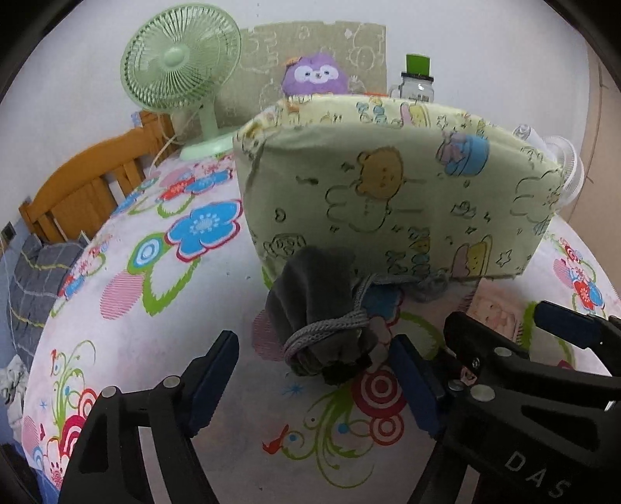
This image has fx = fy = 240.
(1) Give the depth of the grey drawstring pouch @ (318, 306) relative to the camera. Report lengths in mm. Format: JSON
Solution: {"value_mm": 93}
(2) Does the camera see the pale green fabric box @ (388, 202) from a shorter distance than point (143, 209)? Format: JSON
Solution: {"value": true}
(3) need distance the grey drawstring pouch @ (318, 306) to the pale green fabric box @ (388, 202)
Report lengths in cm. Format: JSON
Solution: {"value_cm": 5.6}
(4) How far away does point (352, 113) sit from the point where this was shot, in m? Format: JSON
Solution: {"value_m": 0.191}
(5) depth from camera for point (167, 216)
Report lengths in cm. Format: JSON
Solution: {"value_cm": 24.5}
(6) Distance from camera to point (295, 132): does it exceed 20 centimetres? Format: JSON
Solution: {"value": false}
